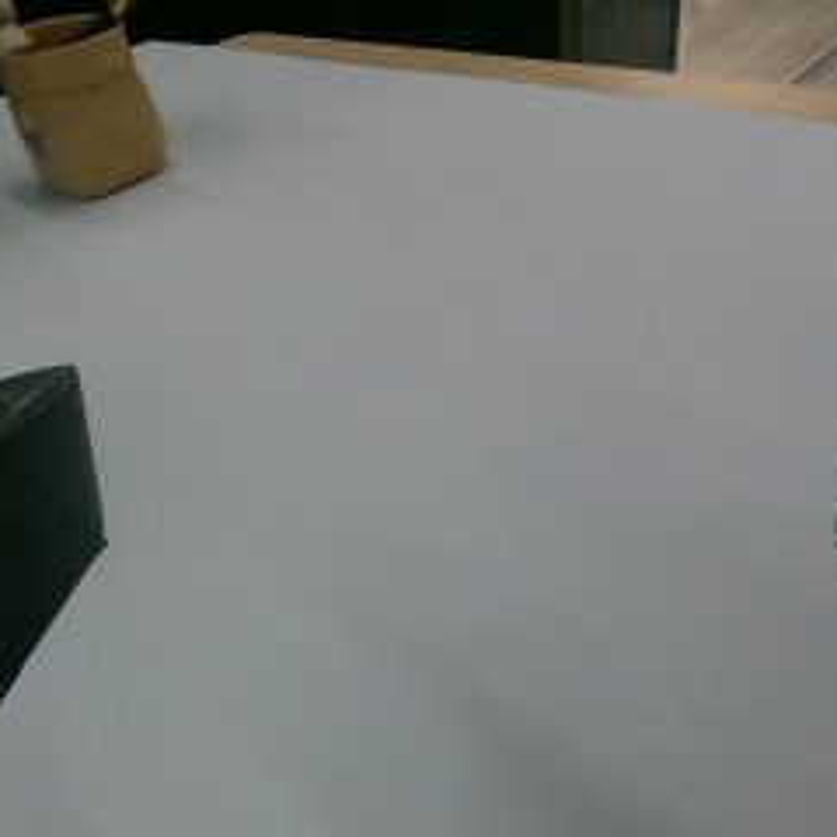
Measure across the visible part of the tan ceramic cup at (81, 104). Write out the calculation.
Actual size ≈ 6.9 cm
Endpoints: (20, 129), (140, 81)
Size in the image = √((140 − 20)² + (129 − 81)²) = 129 px
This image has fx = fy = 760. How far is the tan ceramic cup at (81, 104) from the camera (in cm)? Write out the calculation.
Distance = focal length × actual size / size in the image = 760 × 6.9 / 129 = 40.7 cm
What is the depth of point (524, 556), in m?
0.194
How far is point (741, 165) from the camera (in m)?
0.340
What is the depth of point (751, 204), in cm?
31.1
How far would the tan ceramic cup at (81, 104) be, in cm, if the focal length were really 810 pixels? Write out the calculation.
Distance = focal length × actual size / size in the image = 810 × 6.9 / 129 = 43.3 cm
